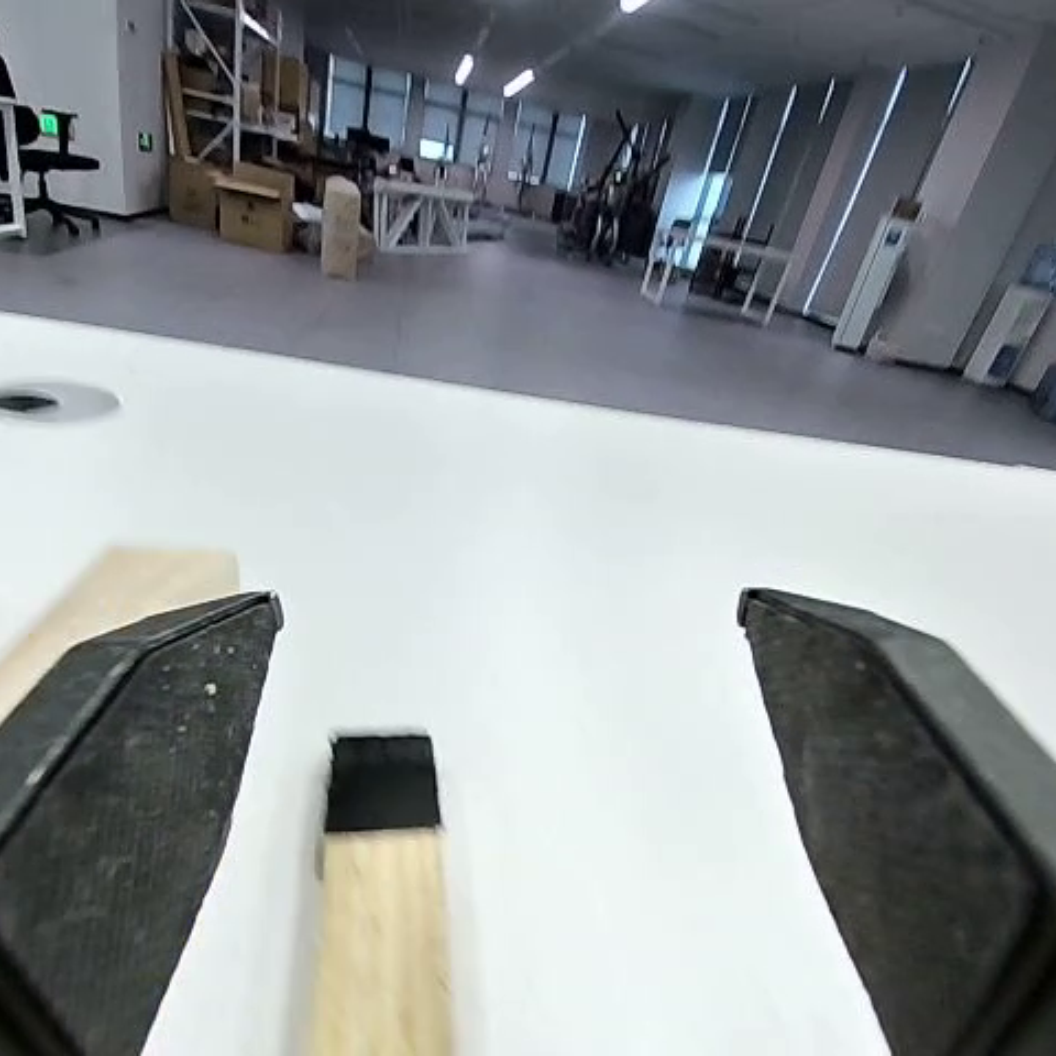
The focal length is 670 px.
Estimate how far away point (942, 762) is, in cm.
5.8
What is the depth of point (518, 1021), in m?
0.13
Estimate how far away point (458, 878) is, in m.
0.15
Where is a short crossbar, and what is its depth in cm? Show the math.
Pixel: (377, 927)
Edges: (320, 894), (445, 894)
Size in the image = 445 - 320 = 125 px
Real size ≈ 2.5 cm
Depth = focal length * real size / size in the image = 670 * 2.5 / 125 = 13.4 cm
